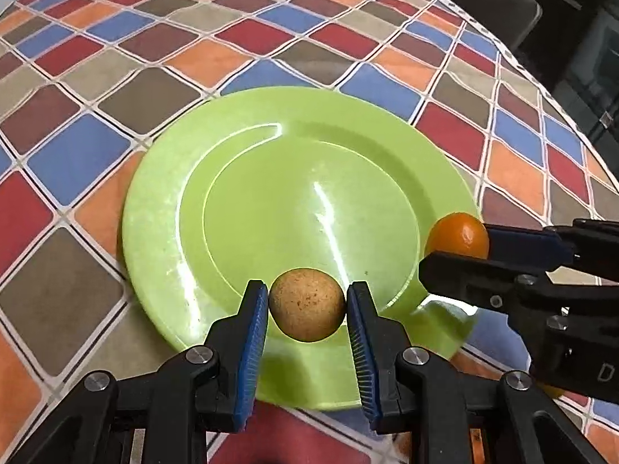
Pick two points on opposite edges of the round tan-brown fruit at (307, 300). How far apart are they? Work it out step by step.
Actual size ≈ 2.7 cm
Edges: (307, 267), (307, 342)
Apparent size = 342 − 267 = 75 px
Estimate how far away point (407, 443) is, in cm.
14.0
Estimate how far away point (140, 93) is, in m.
0.256
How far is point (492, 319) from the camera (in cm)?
19.1
